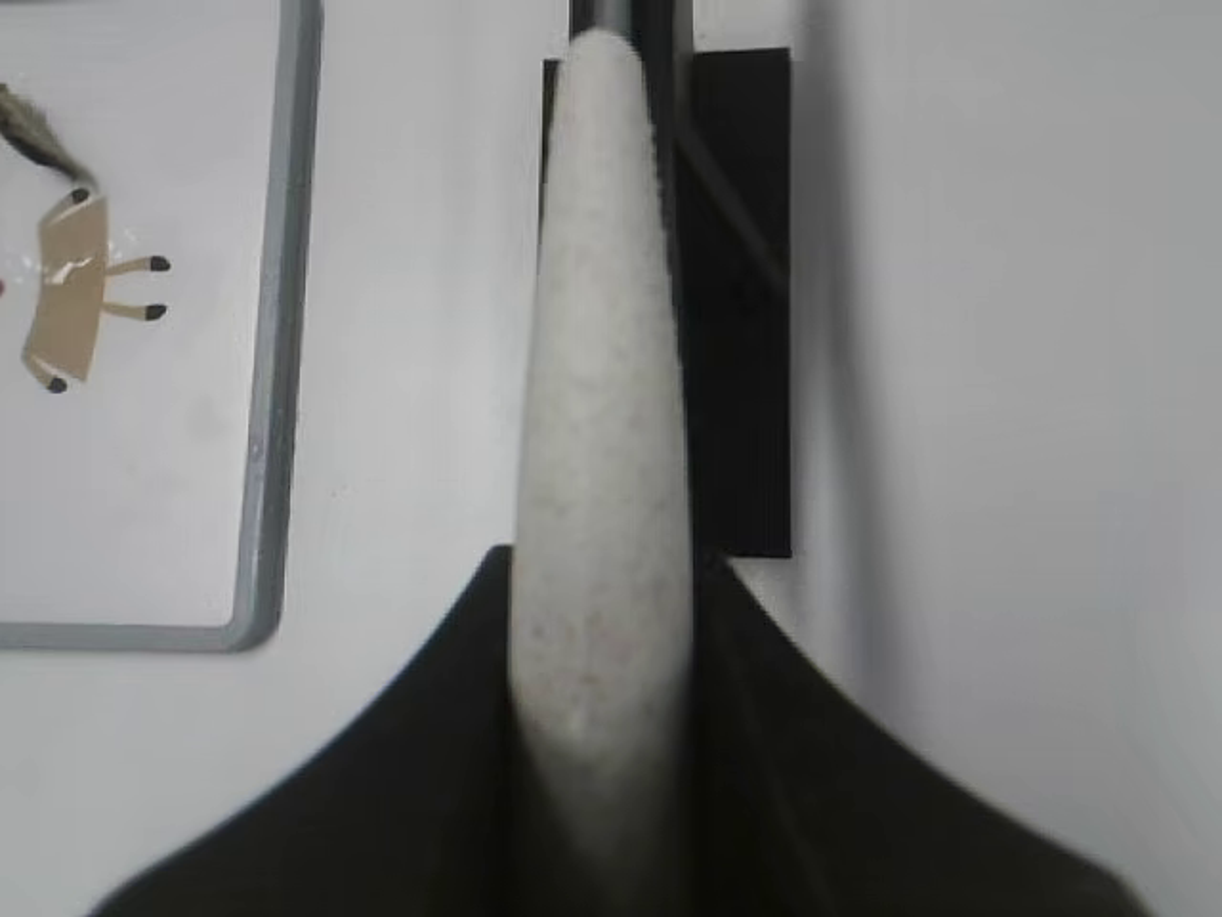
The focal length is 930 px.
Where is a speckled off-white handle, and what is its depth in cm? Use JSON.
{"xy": [600, 621], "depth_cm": 8.7}
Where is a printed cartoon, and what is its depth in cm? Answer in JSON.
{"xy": [73, 230], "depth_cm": 30.9}
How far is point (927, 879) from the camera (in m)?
0.057
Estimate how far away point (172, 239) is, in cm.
30.5
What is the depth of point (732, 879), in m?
0.076
